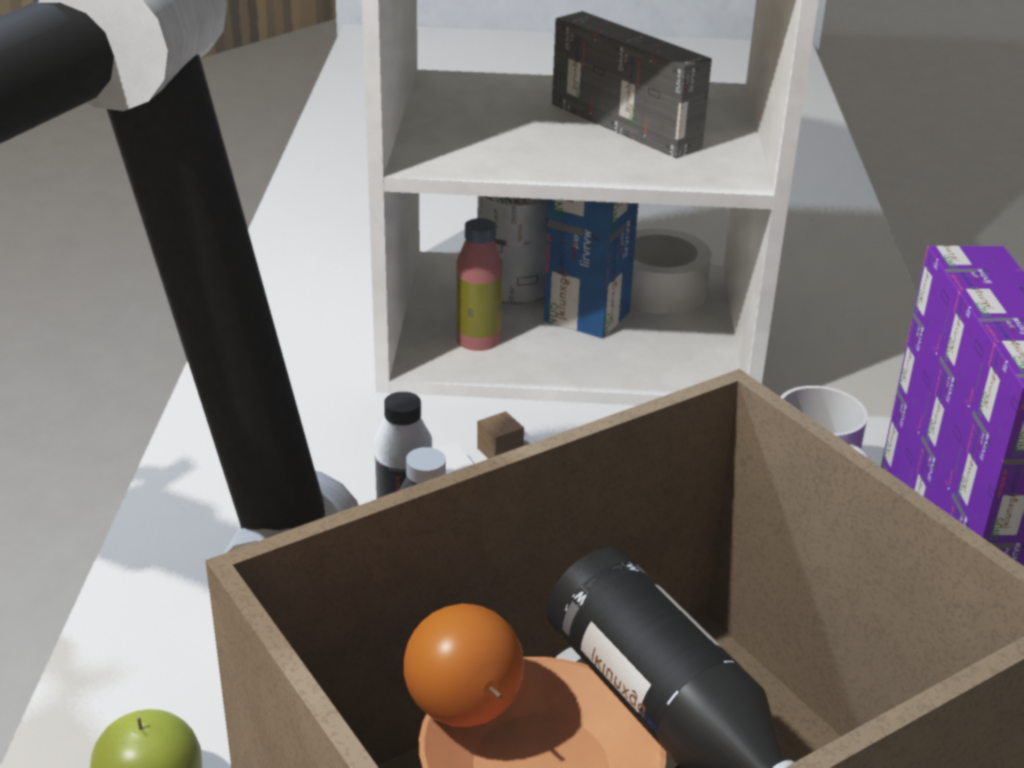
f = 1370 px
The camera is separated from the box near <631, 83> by 127cm.
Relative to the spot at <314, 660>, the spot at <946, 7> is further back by 414cm.
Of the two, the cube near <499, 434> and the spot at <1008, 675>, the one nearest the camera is the spot at <1008, 675>.
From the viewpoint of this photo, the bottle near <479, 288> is 133cm away.
